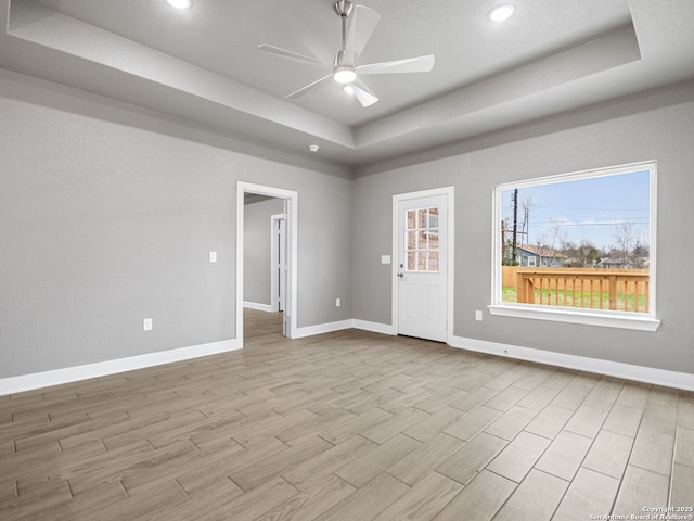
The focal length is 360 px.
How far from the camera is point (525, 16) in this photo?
2719 millimetres

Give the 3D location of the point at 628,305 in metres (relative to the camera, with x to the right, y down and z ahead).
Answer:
(2.88, 0.46, 3.66)

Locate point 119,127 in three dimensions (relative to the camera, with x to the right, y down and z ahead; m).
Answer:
(-2.32, -1.36, 3.65)

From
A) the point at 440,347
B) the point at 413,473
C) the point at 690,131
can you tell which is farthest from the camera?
the point at 440,347

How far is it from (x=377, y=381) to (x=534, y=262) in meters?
2.46

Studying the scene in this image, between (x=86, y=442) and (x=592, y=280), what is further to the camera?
(x=592, y=280)

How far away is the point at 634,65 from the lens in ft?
9.54

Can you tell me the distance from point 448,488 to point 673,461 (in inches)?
54.8

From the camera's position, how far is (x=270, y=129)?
4375 millimetres

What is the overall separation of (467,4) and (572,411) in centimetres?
314

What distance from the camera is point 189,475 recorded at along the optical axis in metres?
1.91

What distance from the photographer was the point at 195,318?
4227 millimetres

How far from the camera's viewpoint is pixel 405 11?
2.68 metres

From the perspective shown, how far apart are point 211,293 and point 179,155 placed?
1646 mm

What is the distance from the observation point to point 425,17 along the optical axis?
9.00 ft

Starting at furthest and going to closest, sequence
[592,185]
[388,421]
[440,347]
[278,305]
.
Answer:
1. [278,305]
2. [440,347]
3. [592,185]
4. [388,421]

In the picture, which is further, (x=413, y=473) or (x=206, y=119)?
(x=206, y=119)

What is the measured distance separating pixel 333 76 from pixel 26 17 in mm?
2271

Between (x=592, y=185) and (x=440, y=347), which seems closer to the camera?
(x=592, y=185)

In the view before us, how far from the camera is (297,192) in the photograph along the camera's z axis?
5.32 meters

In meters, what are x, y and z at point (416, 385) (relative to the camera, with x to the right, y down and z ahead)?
(0.64, 1.15, 3.29)

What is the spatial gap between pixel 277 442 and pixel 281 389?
0.95 m

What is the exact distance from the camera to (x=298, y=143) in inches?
192
